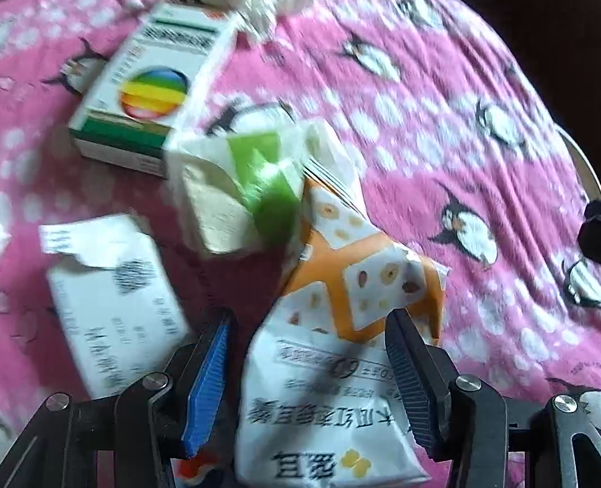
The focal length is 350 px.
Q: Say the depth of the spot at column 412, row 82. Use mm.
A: Somewhere near 221 millimeters.
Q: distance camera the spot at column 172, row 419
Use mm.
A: Close to 69 millimeters.
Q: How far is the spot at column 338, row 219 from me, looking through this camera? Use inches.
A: Looks like 4.9 inches.
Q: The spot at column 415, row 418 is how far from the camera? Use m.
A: I'd say 0.082 meters.
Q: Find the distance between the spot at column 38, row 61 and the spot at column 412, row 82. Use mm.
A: Looks like 263 millimeters.
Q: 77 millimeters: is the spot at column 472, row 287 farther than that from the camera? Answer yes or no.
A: yes
